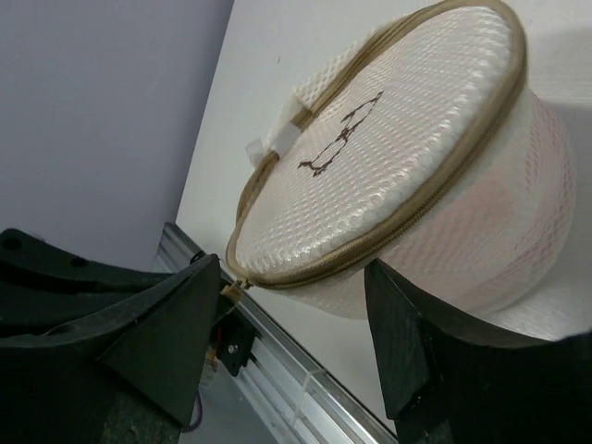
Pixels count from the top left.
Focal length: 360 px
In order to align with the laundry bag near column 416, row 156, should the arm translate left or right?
right
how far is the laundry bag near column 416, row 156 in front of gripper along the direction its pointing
1.1 centimeters
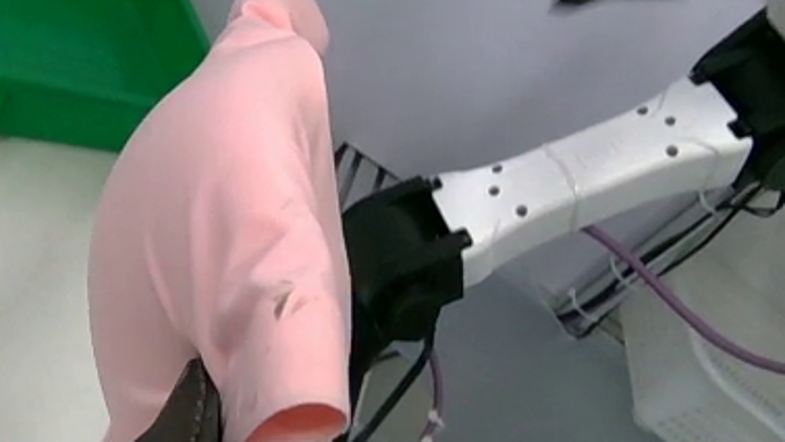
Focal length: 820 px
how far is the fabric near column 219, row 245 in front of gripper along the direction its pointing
0.7 centimeters
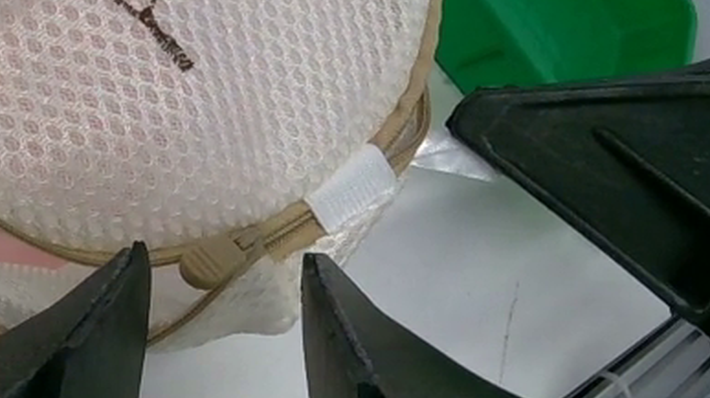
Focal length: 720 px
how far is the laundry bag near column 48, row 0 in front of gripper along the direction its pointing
4.3 centimeters
